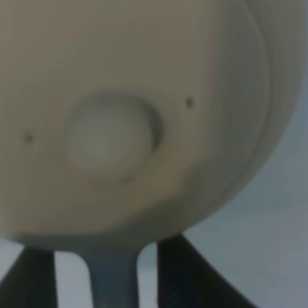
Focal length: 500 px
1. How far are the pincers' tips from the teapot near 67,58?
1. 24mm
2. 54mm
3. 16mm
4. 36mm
2.
